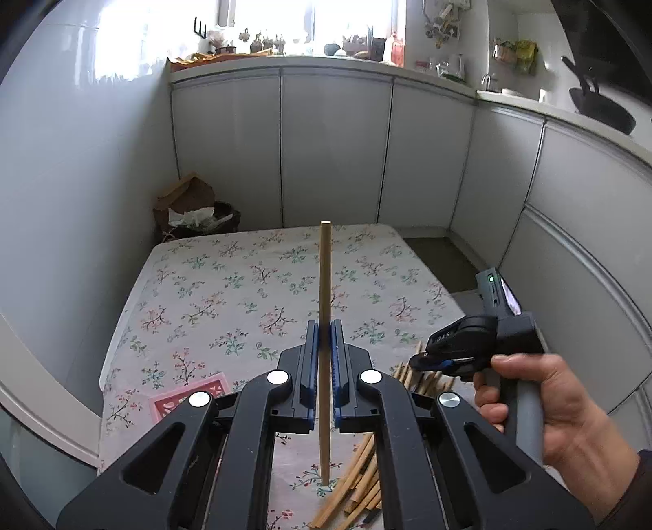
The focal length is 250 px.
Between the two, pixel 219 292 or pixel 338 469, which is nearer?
pixel 338 469

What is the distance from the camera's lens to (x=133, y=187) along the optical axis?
496 millimetres

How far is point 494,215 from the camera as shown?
0.822 metres

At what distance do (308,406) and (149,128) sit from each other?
82.9 centimetres

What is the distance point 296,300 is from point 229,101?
722 mm

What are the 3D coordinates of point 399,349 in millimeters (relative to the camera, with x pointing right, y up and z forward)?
(101, -114, 329)

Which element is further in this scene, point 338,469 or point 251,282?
point 251,282

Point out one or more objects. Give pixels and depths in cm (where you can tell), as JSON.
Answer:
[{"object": "floral tablecloth", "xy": [228, 294], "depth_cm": 39.6}, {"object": "brown paper bag", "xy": [188, 200], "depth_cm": 69.0}, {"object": "pink perforated holder", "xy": [168, 409]}]

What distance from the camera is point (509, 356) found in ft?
0.508

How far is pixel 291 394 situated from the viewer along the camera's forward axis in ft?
0.231

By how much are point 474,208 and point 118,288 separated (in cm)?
126.7

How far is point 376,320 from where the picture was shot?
372mm

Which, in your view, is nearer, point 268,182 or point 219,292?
point 219,292

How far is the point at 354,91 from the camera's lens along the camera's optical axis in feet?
2.341

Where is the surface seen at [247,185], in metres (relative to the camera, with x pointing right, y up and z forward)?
(-0.293, 0.303, 0.863)

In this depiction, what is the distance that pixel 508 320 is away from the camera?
0.168 metres

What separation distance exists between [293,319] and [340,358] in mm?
291

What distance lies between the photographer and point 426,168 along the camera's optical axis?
0.932 m
